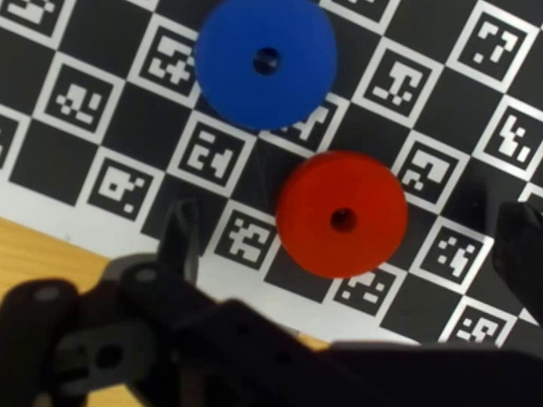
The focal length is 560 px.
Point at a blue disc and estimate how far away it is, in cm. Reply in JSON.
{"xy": [265, 30], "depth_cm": 14.3}
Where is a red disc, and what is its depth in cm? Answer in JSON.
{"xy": [335, 193], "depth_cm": 15.3}
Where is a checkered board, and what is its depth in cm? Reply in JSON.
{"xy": [81, 27], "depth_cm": 15.1}
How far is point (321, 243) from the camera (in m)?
0.156
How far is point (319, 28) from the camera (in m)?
0.143
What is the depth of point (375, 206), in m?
0.154
